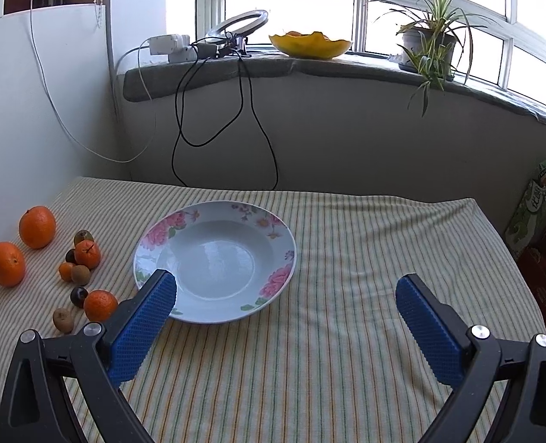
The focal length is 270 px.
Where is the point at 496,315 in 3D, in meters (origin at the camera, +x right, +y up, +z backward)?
(0.252, -0.116, -0.209)

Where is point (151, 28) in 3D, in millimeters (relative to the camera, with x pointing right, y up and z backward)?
(-388, 584, -595)

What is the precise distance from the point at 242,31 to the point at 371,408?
3.089ft

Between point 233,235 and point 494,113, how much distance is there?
64.3cm

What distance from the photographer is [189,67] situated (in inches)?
19.27

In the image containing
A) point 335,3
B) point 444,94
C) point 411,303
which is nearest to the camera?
point 411,303

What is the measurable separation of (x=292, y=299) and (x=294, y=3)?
1297mm

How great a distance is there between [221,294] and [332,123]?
428mm

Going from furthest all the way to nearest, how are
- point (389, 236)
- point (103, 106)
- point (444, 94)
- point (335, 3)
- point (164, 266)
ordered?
point (335, 3) → point (103, 106) → point (444, 94) → point (389, 236) → point (164, 266)

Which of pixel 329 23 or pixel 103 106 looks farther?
pixel 329 23

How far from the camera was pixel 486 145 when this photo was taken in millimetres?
481

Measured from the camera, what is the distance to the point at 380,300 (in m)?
0.256

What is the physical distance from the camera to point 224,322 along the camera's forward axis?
21.2cm

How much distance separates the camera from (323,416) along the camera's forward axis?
0.166 m

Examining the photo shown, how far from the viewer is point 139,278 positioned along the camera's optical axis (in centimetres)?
24.5

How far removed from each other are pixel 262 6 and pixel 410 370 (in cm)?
141.5

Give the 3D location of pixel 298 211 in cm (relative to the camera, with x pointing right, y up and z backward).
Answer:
(3.6, 1.5, -38.4)

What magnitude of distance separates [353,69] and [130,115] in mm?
544

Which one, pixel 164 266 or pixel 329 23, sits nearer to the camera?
pixel 164 266

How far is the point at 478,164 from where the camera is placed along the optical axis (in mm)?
517

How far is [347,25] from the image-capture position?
976 mm

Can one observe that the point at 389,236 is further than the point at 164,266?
Yes

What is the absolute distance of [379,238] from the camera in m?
0.333
